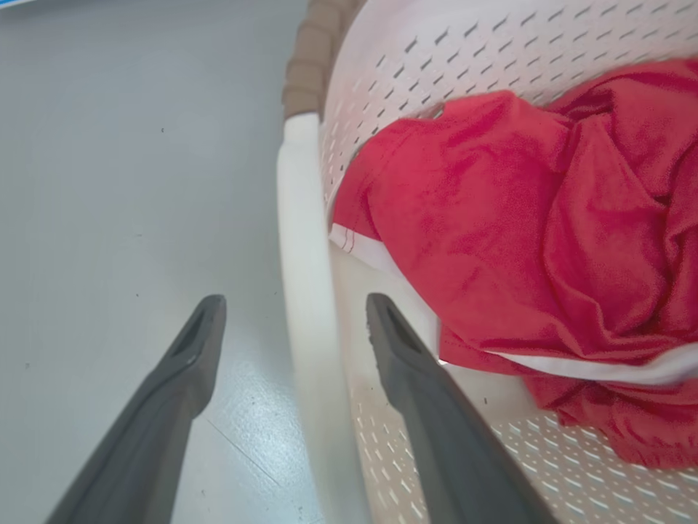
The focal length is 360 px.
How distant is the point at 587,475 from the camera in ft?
0.580

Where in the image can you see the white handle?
(302, 218)

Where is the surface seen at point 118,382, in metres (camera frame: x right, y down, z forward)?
(-0.159, 0.083, 0.224)

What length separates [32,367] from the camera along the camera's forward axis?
0.700ft

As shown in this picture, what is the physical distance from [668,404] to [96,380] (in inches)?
12.91

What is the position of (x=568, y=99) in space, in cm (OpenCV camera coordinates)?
(11.9, -8.9, 21.1)

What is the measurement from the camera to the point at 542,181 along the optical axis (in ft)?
0.688

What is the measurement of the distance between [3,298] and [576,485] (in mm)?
353

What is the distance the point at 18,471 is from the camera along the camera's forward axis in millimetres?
209

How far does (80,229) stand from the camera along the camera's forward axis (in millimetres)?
221

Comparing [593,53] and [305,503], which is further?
[305,503]

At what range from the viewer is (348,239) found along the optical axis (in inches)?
8.21

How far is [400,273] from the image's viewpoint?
8.55 inches

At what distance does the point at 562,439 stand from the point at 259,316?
7.41 inches

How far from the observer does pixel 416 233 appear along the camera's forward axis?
0.208 metres

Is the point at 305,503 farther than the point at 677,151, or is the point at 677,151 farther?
the point at 305,503

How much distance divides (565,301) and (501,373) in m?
0.053
